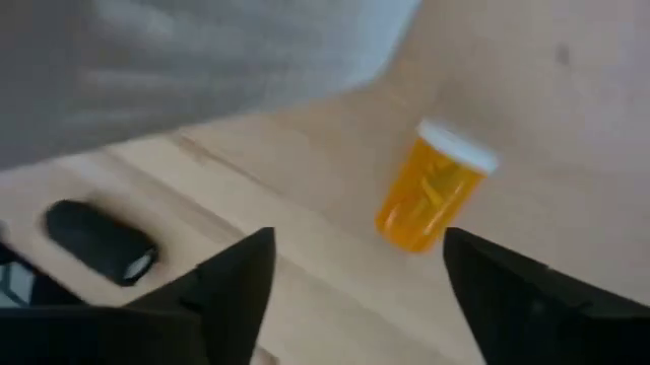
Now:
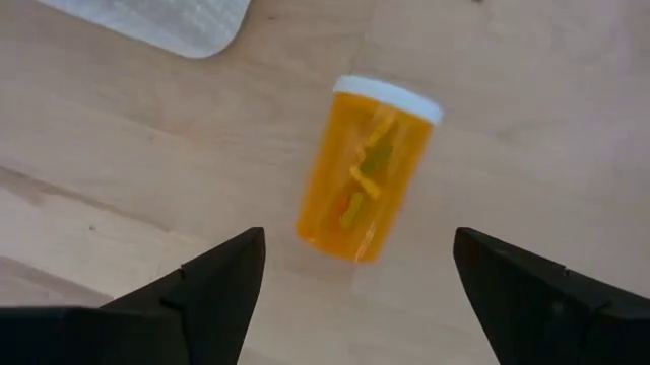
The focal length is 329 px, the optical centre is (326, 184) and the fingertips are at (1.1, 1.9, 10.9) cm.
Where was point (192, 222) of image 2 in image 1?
[301, 194]
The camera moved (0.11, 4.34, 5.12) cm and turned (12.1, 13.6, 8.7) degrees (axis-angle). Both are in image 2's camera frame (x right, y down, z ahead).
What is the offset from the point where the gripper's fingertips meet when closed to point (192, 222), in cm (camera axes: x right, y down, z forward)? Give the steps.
Match in image 1: (301, 194)
Lens distortion: small
With the camera's turn undone = (301, 194) rotated by (-12.1, -13.6, -8.7) degrees = (225, 278)
Shift in y = 278 - 222 = 56 px
Pixels from centre = 278 - 184 = 94 px
Depth = (focal length * move down - pixels from centre * move ahead) / shift = (329 * 4.34 - 94 * 5.12) / 56 = (1427.86 - 481.28) / 56 = 946.58 / 56 = 16.9 cm
Right of the camera = (x - centre x) * depth / focal length = (192 - 326) * 16.9 / 329 = -6.9 cm
Down from the camera = (y - centre y) * depth / focal length = (222 - 184) * 16.9 / 329 = 2.0 cm
From the fingertips = (right, down, depth) - fingertips = (-6.9, 2.0, 16.9) - (1.1, 1.9, 10.9) = (-8.0, 0.1, 6.0) cm
Between the fingers? no
